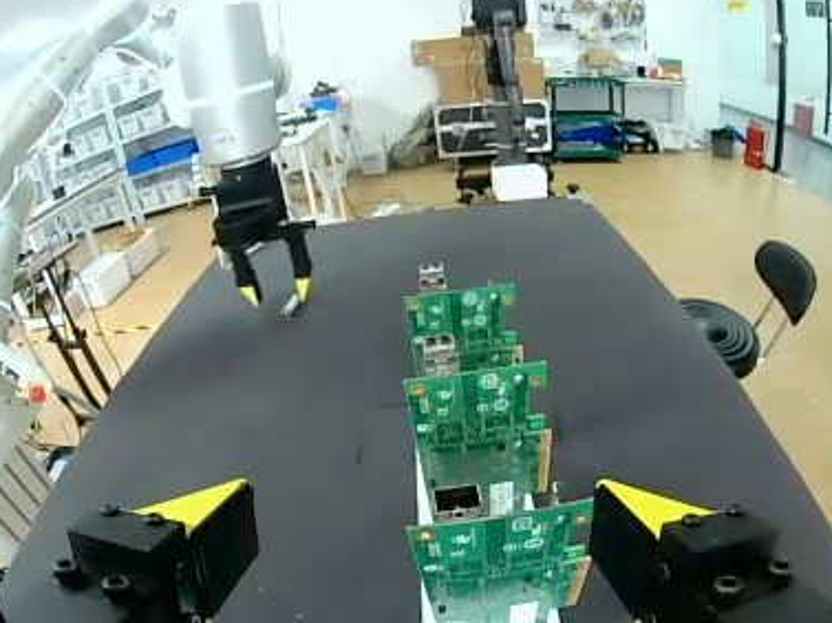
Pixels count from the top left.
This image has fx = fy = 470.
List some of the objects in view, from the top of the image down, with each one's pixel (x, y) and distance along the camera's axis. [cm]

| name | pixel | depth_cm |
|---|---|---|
| cardboard box | [471, 47] | 323.6 |
| cardboard box | [466, 82] | 339.9 |
| red fire extinguisher | [755, 133] | 325.6 |
| black trash can | [722, 140] | 358.0 |
| white storage bin | [140, 255] | 290.8 |
| white storage bin | [107, 277] | 256.0 |
| black stool | [791, 279] | 88.5 |
| green circuit board | [453, 330] | 28.2 |
| green circuit board | [484, 407] | 21.7 |

